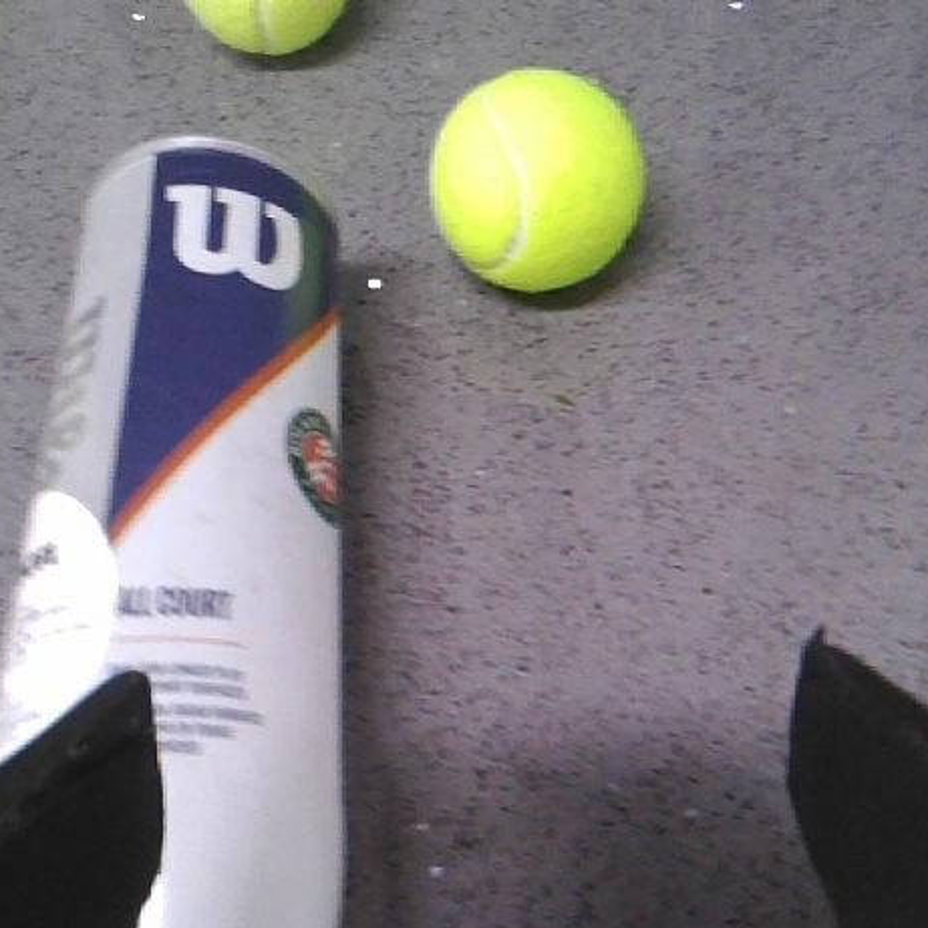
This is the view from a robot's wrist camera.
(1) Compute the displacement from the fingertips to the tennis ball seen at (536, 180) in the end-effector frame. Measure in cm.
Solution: Right 2.1 centimetres, then up 4.8 centimetres, then forward 19.1 centimetres.
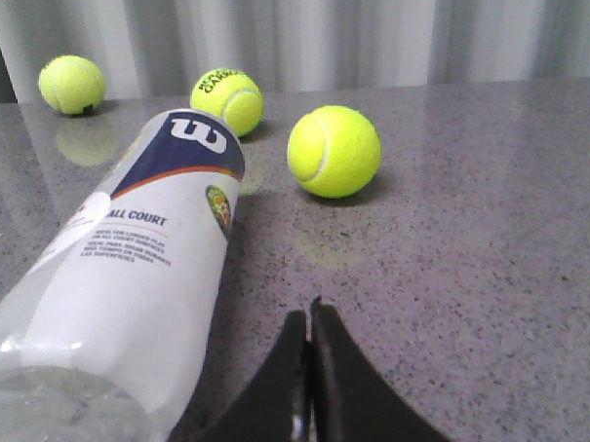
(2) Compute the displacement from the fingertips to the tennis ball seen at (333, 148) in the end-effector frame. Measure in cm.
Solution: Right 1.7 centimetres, then up 0.2 centimetres, then forward 20.6 centimetres.
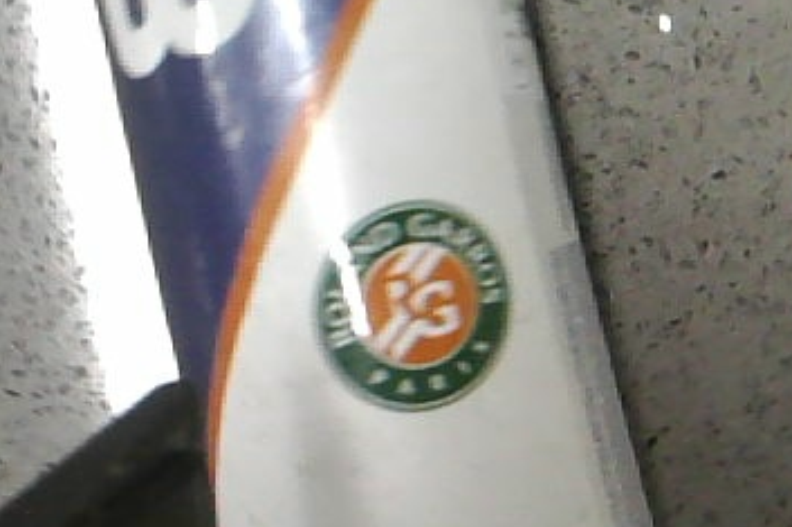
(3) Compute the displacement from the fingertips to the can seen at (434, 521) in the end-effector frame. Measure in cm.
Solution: Left 1.5 centimetres, then down 3.1 centimetres, then forward 2.7 centimetres.
